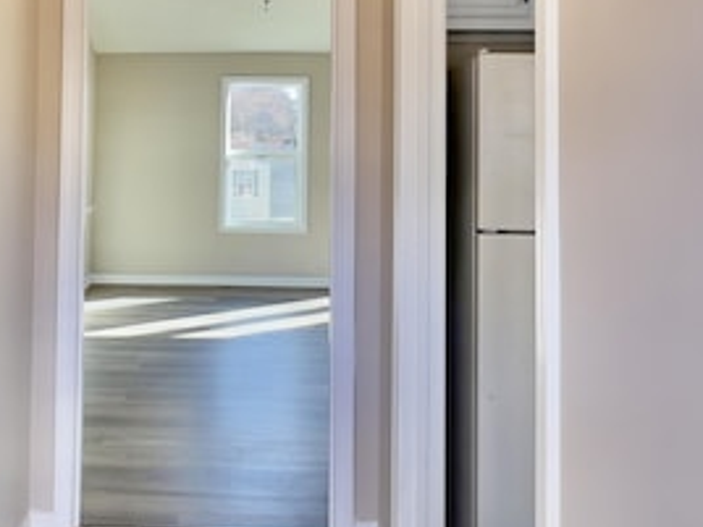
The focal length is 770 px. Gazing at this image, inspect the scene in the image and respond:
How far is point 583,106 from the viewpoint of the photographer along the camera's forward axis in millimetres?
1148

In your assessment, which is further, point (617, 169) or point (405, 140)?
point (405, 140)

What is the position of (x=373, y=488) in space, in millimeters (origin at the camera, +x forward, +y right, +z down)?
(2798, 44, 734)

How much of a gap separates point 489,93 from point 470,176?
0.26m

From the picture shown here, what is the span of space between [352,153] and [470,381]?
2.64 feet

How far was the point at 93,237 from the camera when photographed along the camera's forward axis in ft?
23.6

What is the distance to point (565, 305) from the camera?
4.10 ft

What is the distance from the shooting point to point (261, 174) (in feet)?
24.5

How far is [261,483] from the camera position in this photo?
326 centimetres

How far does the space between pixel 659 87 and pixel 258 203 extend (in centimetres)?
668

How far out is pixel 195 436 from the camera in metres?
3.68

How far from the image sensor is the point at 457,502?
2.66 metres

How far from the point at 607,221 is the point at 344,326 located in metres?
1.67

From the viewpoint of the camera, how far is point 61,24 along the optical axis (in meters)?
2.44

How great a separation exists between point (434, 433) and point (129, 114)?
18.3 feet

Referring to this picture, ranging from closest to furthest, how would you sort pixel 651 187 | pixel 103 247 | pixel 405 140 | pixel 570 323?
1. pixel 651 187
2. pixel 570 323
3. pixel 405 140
4. pixel 103 247

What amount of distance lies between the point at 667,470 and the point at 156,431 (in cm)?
305

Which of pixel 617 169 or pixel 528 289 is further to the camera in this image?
pixel 528 289

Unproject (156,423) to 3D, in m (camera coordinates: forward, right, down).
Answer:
(3.81, -0.98, 0.77)

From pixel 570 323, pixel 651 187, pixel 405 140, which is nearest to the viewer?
pixel 651 187

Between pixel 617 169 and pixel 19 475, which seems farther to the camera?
pixel 19 475

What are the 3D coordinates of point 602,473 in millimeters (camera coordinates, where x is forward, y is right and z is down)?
(1159, 316, 265)

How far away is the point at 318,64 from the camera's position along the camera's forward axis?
23.6 ft
